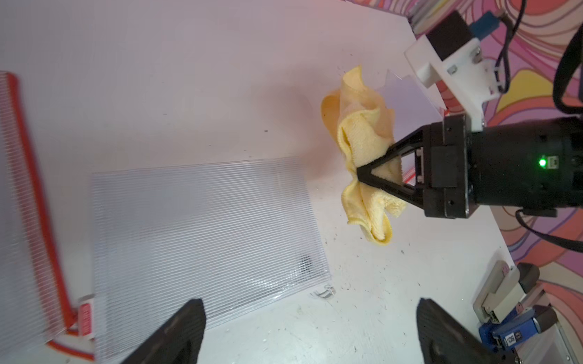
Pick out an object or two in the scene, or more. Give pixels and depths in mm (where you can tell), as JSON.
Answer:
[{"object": "clear bag", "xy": [203, 242]}, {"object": "yellow cloth", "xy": [363, 133], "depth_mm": 207}]

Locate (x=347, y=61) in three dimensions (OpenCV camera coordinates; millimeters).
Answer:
(118, -233, 475)

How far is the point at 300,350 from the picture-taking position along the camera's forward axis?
0.28 meters

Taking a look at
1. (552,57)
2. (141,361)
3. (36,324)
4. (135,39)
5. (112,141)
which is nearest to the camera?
(141,361)

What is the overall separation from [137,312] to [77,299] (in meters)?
0.05

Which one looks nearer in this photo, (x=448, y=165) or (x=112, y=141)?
(x=448, y=165)

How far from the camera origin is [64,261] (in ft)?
0.75

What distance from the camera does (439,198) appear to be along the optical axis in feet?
0.54

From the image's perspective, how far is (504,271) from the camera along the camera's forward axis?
45.2 cm

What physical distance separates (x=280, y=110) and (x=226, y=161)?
0.12 m

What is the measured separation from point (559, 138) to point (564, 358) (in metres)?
0.64

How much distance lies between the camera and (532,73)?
468 millimetres

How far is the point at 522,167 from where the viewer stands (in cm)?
14.5

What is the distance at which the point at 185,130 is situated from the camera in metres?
0.31

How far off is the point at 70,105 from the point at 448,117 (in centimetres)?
36.5

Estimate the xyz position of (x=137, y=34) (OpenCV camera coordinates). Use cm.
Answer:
(-20.0, -18.2, 32.1)

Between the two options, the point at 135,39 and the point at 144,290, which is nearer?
the point at 144,290

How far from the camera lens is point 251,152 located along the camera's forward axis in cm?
33.1
